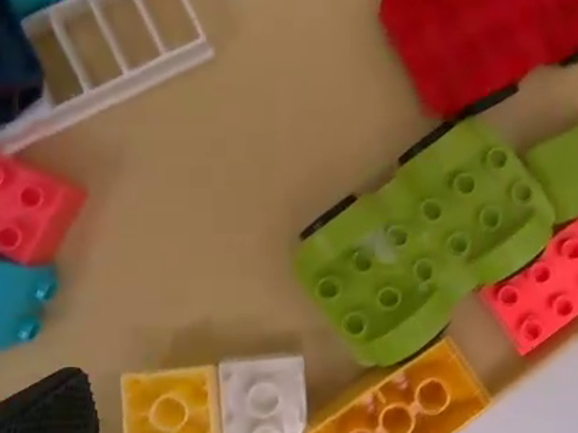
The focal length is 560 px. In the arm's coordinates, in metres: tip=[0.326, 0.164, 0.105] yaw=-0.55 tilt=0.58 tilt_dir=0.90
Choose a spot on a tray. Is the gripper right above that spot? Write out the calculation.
Tray: pixel (214, 189)
Spot straight below the gripper: (339, 321)
Error right in the picture: about -0.050 m
Error up in the picture: about 0.051 m
Picture right, in the arm's axes = (cos(yaw), sin(yaw)) = (cos(-0.55), sin(-0.55)) = (0.853, -0.523)
Picture up, in the arm's axes = (-sin(yaw), cos(yaw)) = (0.523, 0.853)
Move = error right * picture right + error up * picture up = -0.050 * (0.853, -0.523) + 0.051 * (0.523, 0.853) = (-0.016, 0.070) m
Goal = tip + move = (0.326, 0.164) + (-0.016, 0.070) = (0.310, 0.234) m
Length of the move = sqrt((-0.016)^2 + 0.070^2) = 0.072 m
Lined up (within 0.02 m)? 0.072 >= 0.02, so no
